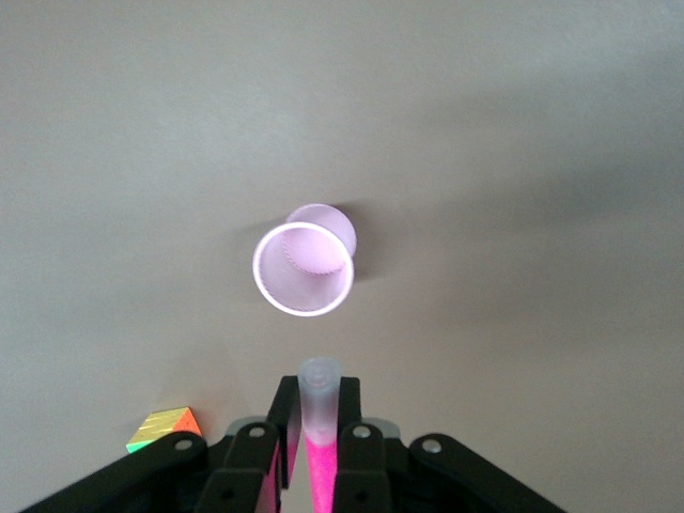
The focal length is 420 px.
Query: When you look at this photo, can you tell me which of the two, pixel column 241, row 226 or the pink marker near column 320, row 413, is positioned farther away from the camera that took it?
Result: Pixel column 241, row 226.
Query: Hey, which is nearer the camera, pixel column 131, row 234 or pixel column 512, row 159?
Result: Pixel column 512, row 159.
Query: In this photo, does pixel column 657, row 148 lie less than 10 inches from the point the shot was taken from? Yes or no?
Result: No.
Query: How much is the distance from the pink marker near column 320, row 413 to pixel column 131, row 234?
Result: 16.3 inches.
